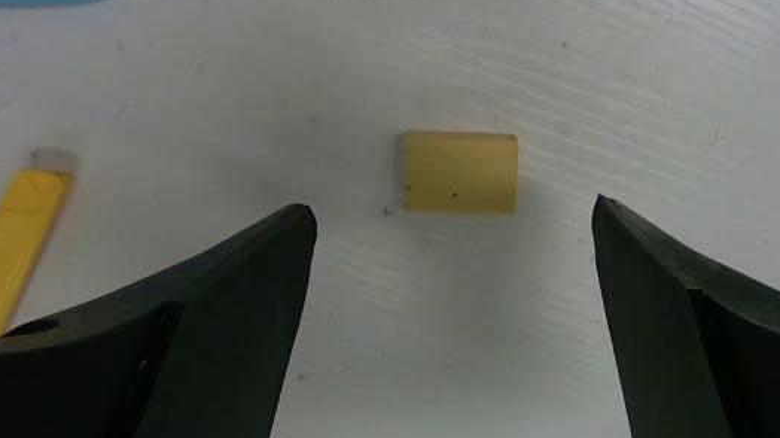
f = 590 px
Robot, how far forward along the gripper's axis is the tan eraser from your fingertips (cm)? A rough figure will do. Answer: Still 2cm.
